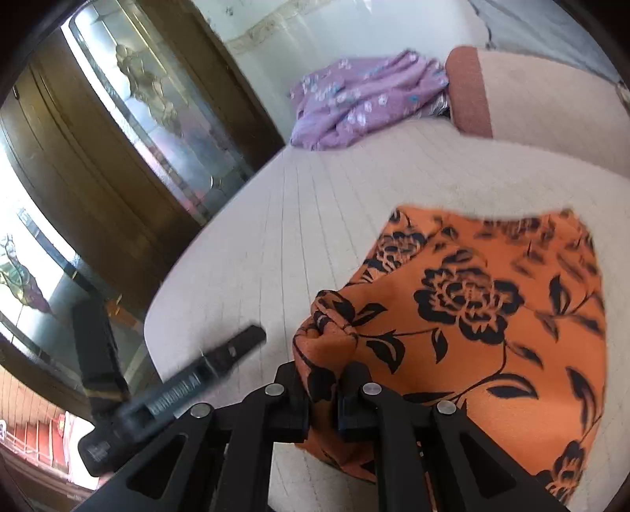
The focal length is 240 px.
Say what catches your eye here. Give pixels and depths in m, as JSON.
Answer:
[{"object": "orange floral garment", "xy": [492, 311], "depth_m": 0.121}]

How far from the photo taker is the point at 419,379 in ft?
0.377

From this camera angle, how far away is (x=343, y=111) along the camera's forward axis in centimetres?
43.3

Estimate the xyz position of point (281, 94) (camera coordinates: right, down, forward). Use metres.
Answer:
(-0.168, -0.800, 0.825)

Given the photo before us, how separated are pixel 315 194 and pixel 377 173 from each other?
9.0 centimetres

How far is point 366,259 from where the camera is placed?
0.652ft

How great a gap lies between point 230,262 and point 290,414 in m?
0.240

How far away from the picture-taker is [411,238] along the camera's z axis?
0.188m

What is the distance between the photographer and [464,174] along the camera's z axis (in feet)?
0.799

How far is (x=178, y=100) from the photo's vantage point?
2.161ft

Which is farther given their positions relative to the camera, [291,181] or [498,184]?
[291,181]

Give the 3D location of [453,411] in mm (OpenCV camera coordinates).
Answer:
(44, 44, 61)

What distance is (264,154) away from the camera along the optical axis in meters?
1.031

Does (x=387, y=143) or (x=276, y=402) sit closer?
(x=276, y=402)

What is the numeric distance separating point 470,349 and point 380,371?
0.178ft

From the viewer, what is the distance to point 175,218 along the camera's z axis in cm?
93.1

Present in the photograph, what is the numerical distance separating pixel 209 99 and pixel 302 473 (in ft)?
3.824

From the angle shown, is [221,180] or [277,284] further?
[221,180]
